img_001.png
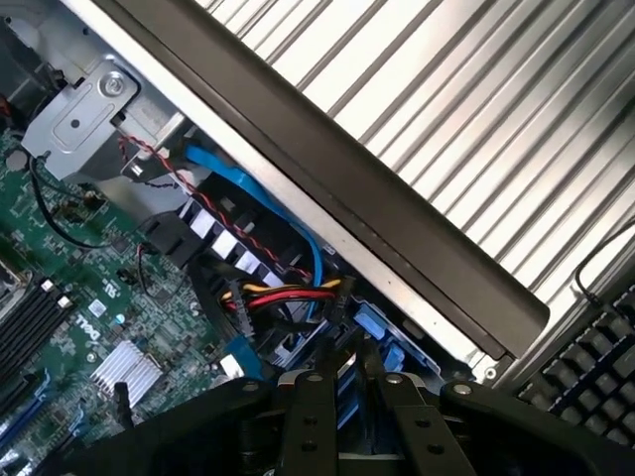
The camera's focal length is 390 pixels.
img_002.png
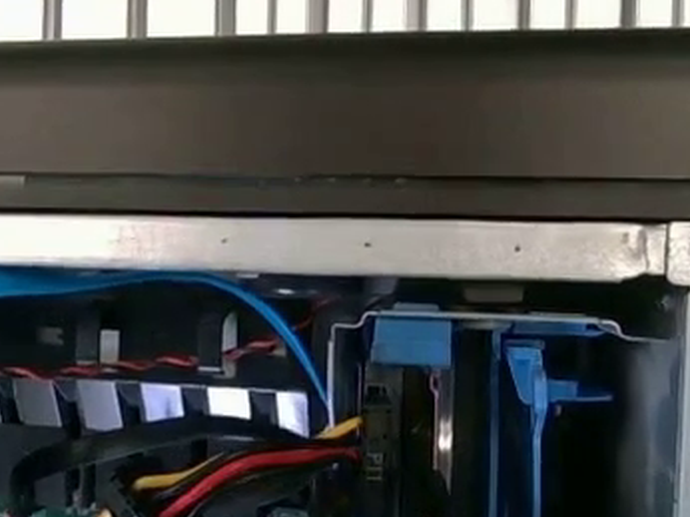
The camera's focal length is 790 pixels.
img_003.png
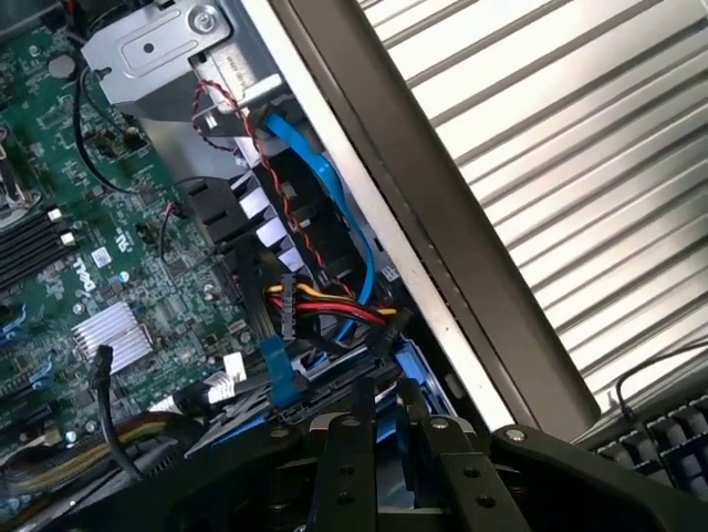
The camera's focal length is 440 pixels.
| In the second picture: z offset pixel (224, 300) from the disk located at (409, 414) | 51 millimetres |
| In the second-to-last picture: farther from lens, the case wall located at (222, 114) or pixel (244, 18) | Pixel (244, 18) |
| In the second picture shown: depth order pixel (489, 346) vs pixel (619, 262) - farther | Pixel (489, 346) |
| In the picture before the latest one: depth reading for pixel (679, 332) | 152 millimetres |
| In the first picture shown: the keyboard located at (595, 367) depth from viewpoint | 309 millimetres |
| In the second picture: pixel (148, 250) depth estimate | 157 millimetres |
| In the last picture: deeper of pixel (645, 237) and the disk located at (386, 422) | Pixel (645, 237) |
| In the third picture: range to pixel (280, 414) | 198 millimetres |
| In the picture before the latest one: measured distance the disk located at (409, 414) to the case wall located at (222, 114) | 74 millimetres |
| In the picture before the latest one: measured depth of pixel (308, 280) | 179 millimetres |
